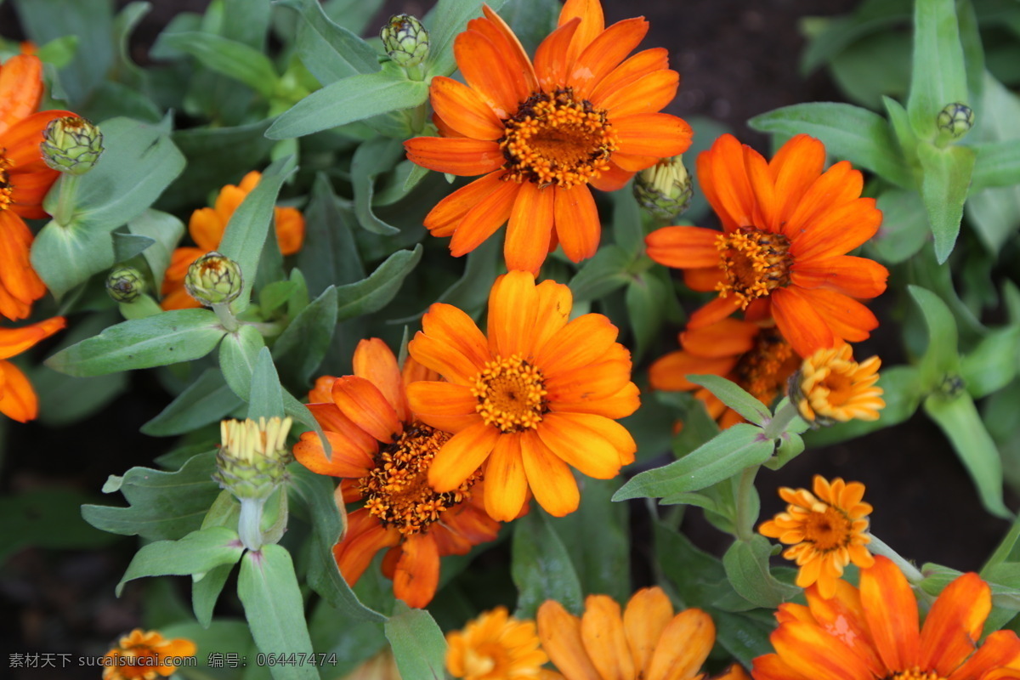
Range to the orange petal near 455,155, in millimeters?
250
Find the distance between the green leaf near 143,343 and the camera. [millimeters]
257
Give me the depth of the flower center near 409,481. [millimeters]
259
